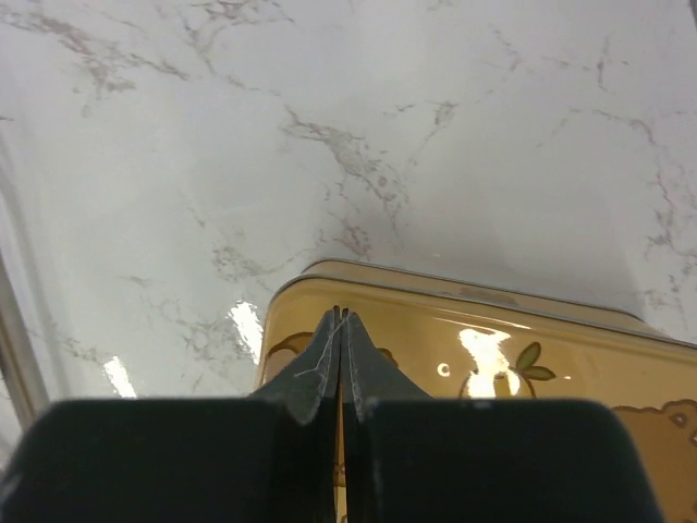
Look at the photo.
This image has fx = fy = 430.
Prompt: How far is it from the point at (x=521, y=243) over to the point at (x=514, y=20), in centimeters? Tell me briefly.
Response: Approximately 10.2 cm.

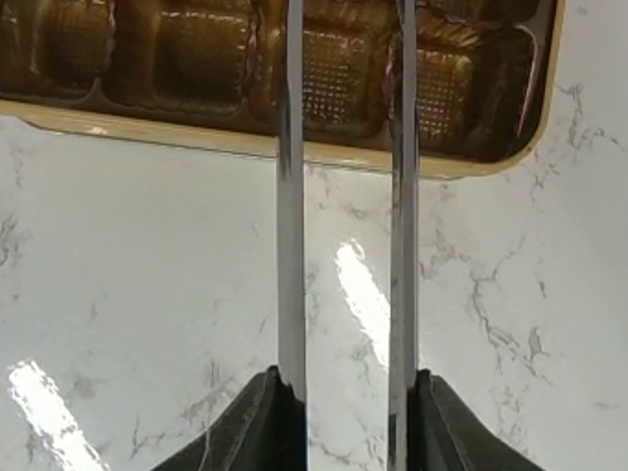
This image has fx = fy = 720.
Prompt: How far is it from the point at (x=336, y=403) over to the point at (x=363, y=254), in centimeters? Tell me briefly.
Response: Approximately 5.9 cm.

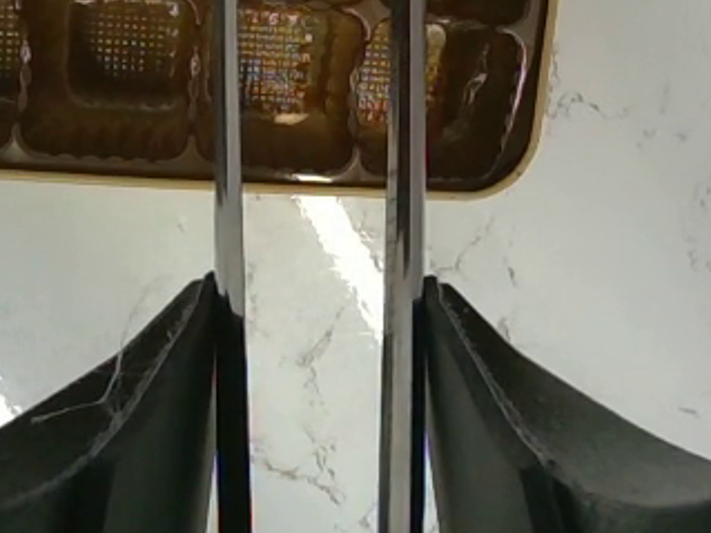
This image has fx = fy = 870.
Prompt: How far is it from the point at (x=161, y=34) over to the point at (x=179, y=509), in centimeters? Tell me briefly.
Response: Approximately 17.5 cm.

